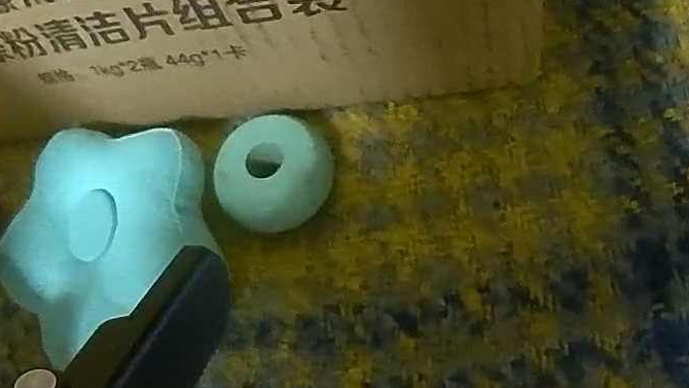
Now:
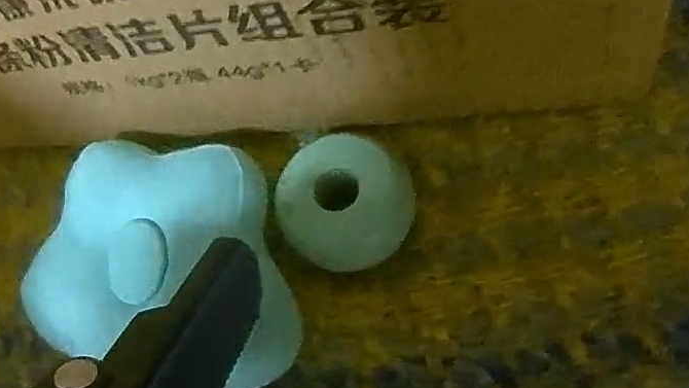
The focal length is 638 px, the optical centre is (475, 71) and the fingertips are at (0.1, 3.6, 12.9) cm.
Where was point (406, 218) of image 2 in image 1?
[325, 186]
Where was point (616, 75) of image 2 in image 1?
[503, 60]
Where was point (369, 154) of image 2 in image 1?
[294, 132]
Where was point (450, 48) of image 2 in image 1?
[354, 35]
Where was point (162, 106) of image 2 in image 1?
[122, 94]
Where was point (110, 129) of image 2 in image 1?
[77, 117]
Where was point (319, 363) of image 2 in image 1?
[250, 313]
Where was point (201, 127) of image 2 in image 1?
[153, 114]
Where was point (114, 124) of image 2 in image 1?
[81, 112]
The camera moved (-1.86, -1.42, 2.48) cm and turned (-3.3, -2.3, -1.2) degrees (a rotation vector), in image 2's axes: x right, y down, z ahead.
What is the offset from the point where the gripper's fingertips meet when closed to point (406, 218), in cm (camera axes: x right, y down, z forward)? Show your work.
Same point in image 1: (325, 186)
Lens distortion: small
Corrected for the turn = (325, 186) rotated by (3.3, 2.3, 1.2) degrees = (351, 145)
Shift in y = 145 - 218 = -73 px
Pixels from centre = 145 - 71 = 74 px
Depth = (focal length * move down - pixels from centre * move ahead) / shift = (638 * (-1.42) - 74 * 2.48) / (-73) = (-905.96 - 183.52) / (-73) = -1089.48 / (-73) = 14.9 cm
Right of the camera = (x - centre x) * depth / focal length = (406 - 475) * 14.9 / 638 = -1.6 cm
Down from the camera = (y - centre y) * depth / focal length = (218 - 71) * 14.9 / 638 = 3.4 cm
From the fingertips = (right, down, depth) - fingertips = (-1.6, 3.4, 14.9) - (0.1, 3.6, 12.9) = (-1.7, -0.2, 2.0) cm
Would closing now pinch that exact spot? no
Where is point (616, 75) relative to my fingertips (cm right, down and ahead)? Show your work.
Same point in image 1: (503, 60)
Lens distortion: small
Corrected for the turn = (503, 60) rotated by (3.3, 2.3, 1.2) degrees = (529, 24)
Shift in x = 529 - 616 = -87 px
Pixels from centre = 529 - 475 = 54 px
Depth = (focal length * move right - pixels from centre * move ahead) / shift = (638 * (-1.86) - 54 * 2.48) / (-87) = (-1186.68 - 133.92) / (-87) = -1320.6 / (-87) = 15.2 cm
Right of the camera = (x - centre x) * depth / focal length = (616 - 475) * 15.2 / 638 = 3.4 cm
Down from the camera = (y - centre y) * depth / focal length = (75 - 71) * 15.2 / 638 = 0.1 cm
From the fingertips = (right, down, depth) - fingertips = (3.4, 0.1, 15.2) - (0.1, 3.6, 12.9) = (3.3, -3.5, 2.3) cm
Would closing now pinch that exact spot? no
